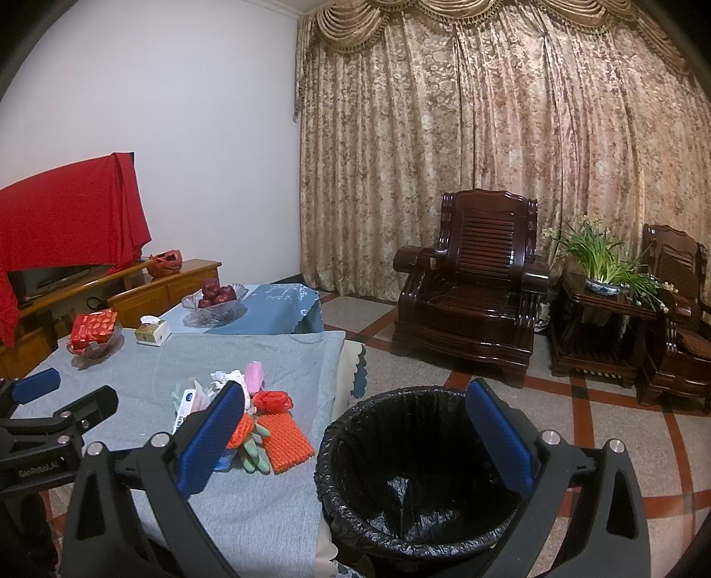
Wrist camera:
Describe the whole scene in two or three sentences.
This is a living room with a cloth-covered table holding a pile of mixed items, two bowls and a tissue box, next to a bin with a liner. Carved wooden armchairs and a small stand with a leafy plant are in front of long patterned curtains. Robot arms with padded gripper fingers reach in from the bottom and left.

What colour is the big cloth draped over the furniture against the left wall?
Bright red

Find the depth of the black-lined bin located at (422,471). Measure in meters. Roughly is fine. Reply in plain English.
The black-lined bin located at (422,471) is at a depth of 0.5 m.

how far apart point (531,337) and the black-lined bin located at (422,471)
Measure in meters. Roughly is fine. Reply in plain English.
The direct distance between point (531,337) and the black-lined bin located at (422,471) works out to 1.0 m.

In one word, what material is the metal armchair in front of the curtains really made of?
Wood

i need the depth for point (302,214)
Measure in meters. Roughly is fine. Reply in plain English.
Point (302,214) sits 2.8 m from the camera.

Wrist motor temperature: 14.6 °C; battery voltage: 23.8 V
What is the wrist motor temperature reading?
14.6 °C

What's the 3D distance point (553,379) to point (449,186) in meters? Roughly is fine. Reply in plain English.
The vector from point (553,379) to point (449,186) has a length of 1.6 m.

